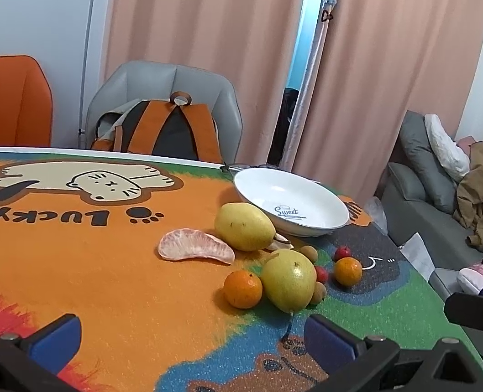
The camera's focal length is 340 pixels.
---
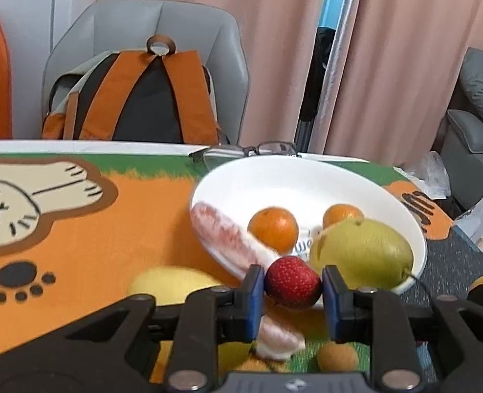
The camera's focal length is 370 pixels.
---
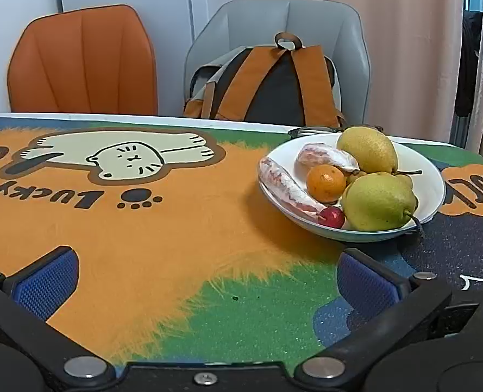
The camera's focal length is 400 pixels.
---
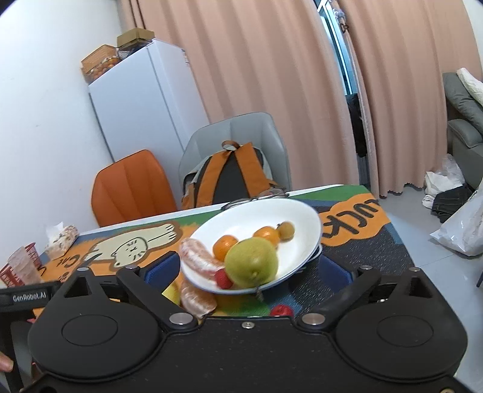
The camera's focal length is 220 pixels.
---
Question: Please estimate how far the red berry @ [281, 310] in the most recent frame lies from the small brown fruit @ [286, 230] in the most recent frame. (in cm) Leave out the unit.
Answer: 12.8

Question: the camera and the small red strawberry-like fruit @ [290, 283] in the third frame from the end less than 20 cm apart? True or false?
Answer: True

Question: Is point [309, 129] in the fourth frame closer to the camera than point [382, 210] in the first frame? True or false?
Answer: True

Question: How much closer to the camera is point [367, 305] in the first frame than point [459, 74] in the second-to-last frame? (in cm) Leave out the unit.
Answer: 111.2

